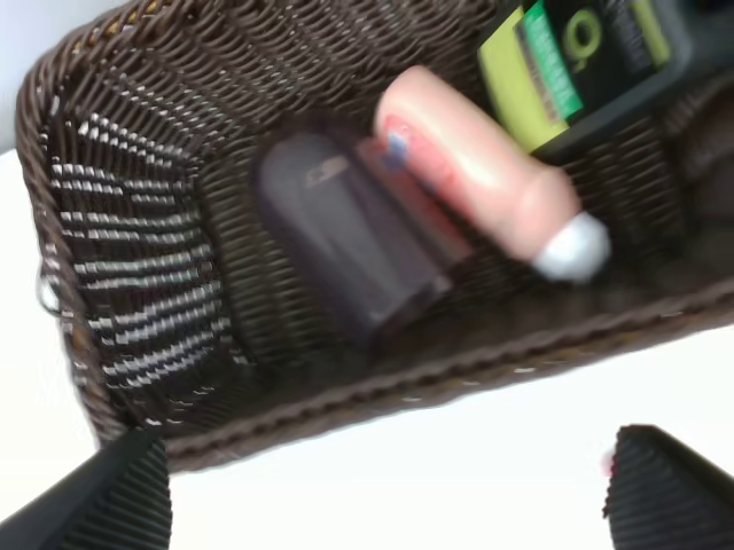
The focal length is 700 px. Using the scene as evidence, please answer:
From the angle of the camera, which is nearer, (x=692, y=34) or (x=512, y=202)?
(x=692, y=34)

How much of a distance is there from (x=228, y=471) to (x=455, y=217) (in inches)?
7.19

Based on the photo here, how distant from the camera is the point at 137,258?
13.83 inches

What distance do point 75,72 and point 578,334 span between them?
24.1 centimetres

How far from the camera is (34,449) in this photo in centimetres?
40.9

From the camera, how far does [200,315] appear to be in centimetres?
37.4

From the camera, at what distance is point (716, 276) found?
9.30 inches

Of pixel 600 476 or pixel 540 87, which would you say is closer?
pixel 540 87

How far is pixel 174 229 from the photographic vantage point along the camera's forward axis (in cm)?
37.6

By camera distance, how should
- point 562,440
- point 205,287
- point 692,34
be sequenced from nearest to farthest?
point 692,34 < point 562,440 < point 205,287

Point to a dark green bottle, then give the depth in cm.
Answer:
[586, 57], 24.8 cm

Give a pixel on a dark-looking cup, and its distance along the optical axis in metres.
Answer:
[345,242], 0.310 metres

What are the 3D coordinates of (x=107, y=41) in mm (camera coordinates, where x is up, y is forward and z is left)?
(99, 305, 112)

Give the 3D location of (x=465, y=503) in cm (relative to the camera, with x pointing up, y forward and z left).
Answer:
(-11.3, 33.9, -4.8)

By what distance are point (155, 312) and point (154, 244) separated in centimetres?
3.7

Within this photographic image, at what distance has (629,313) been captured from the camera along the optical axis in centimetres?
23.6

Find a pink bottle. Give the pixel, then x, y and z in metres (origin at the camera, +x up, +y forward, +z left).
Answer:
(482, 173), at (0.041, 0.290, -0.048)

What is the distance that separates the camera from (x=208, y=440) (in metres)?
0.28

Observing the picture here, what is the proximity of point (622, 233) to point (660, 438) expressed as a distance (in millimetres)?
232

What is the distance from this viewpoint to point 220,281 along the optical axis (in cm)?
38.3
